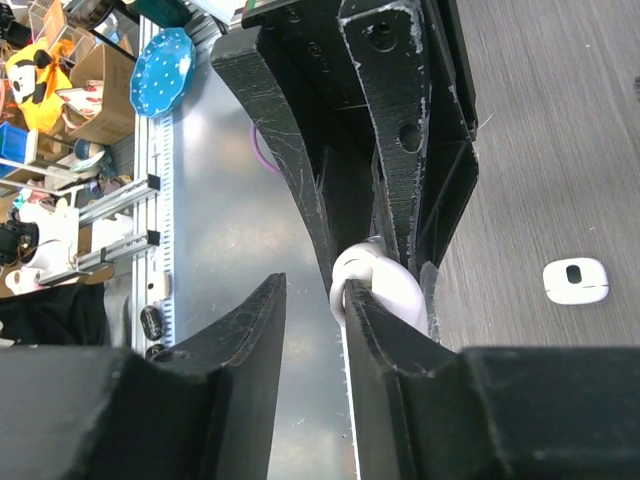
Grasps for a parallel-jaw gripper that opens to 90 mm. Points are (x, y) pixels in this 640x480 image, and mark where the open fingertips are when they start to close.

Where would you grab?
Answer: [[534, 283], [618, 279]]

